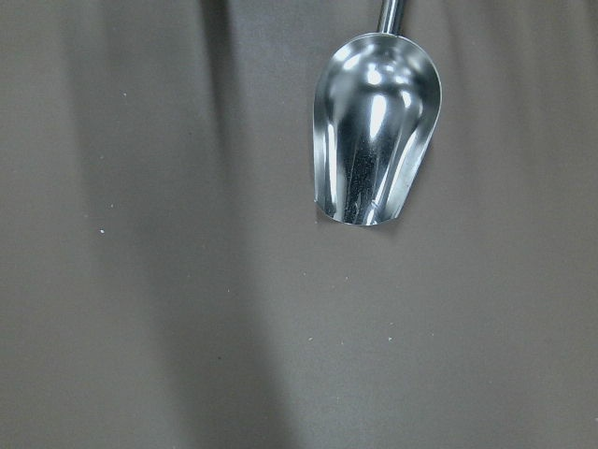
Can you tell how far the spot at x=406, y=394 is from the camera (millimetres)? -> That's 366 millimetres.
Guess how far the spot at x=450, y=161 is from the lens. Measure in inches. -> It's roughly 14.3 inches from the lens.
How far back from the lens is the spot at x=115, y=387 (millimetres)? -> Looks like 369 millimetres.
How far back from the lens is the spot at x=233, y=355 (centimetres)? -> 36.8 centimetres.
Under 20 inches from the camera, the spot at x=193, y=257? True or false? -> True.
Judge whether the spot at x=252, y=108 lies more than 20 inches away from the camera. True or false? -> False.
